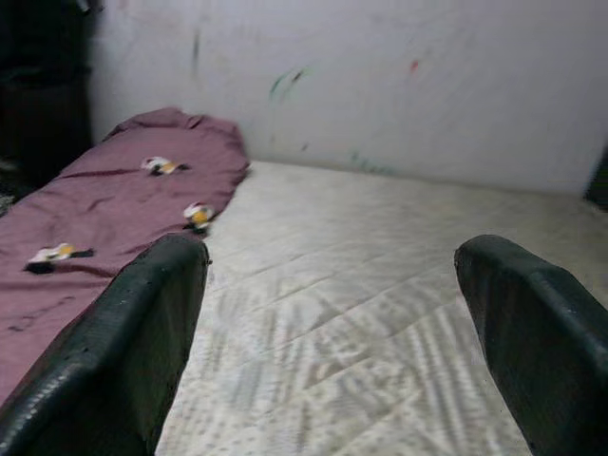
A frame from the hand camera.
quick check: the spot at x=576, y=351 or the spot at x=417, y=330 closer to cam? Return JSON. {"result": "spot at x=576, y=351"}
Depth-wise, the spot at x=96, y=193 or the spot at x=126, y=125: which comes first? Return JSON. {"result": "spot at x=96, y=193"}
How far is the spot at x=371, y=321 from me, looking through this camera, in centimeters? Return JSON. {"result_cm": 69.8}
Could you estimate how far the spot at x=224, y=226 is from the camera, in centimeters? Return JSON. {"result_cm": 95.3}
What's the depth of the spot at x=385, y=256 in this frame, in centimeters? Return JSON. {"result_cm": 90.5}
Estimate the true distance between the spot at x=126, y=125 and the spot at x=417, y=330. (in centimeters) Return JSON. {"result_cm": 113.4}
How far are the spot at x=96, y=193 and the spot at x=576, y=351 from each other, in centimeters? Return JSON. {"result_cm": 107.9}
